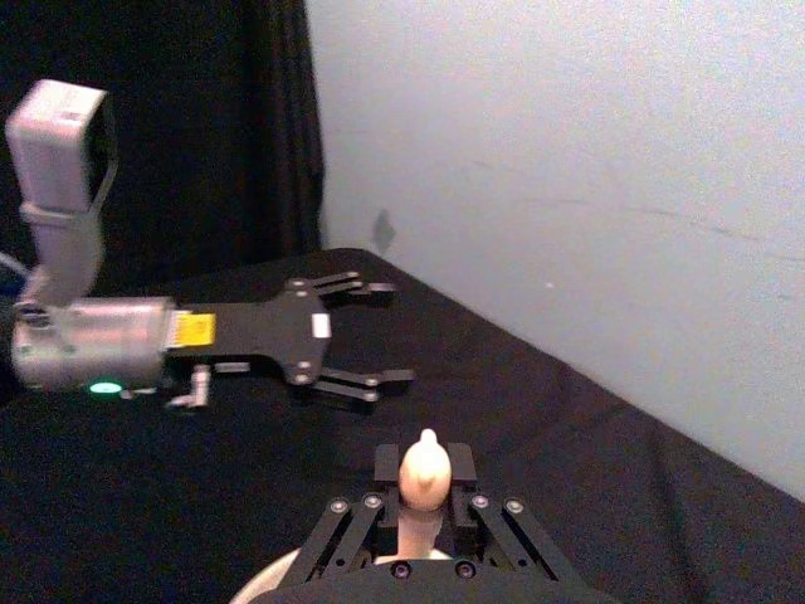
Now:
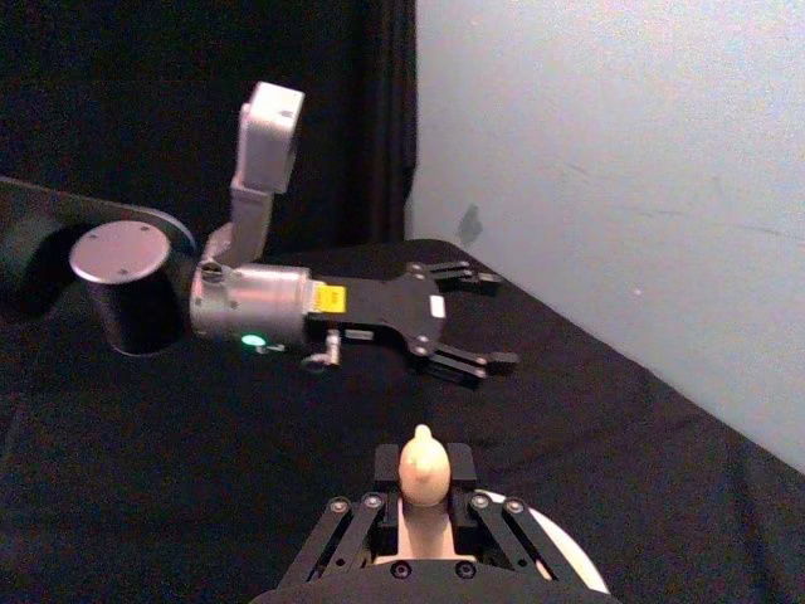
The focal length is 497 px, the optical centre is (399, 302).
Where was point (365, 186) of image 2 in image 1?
[272, 197]
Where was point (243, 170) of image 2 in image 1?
[33, 190]
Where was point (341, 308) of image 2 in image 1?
[208, 340]
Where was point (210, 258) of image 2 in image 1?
[29, 298]
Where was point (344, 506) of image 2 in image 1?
on the gripper
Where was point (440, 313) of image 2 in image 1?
[324, 333]
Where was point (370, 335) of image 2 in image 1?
[245, 366]
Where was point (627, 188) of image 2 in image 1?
[527, 179]
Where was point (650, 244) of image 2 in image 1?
[556, 235]
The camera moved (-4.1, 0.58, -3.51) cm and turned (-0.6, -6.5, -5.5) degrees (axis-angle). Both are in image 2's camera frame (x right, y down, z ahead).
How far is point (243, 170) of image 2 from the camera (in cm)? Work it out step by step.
In image 1: (33, 190)
Lens distortion: small
With the camera's turn undone = (33, 190) rotated by (0.6, 6.5, 5.5) degrees = (124, 163)
Parallax in x = 124 − 243 = -119 px
Pixels from centre = 124 − 399 = -275 px
Depth = (focal length × move right − pixels from centre × move ahead) ÷ parallax = (497 × (-4.1) − (-275) × (-3.51)) ÷ (-119) = (-2037.7 − 965.25) ÷ (-119) = -3002.95 ÷ (-119) = 25.2 cm
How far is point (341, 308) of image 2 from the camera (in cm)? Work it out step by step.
In image 1: (208, 340)
Lens distortion: small
With the camera's turn undone = (208, 340) rotated by (0.6, 6.5, 5.5) degrees = (268, 318)
Parallax in x = 268 − 341 = -73 px
Pixels from centre = 268 − 399 = -131 px
Depth = (focal length × move right − pixels from centre × move ahead) ÷ parallax = (497 × (-4.1) − (-131) × (-3.51)) ÷ (-73) = (-2037.7 − 459.81) ÷ (-73) = -2497.51 ÷ (-73) = 34.2 cm
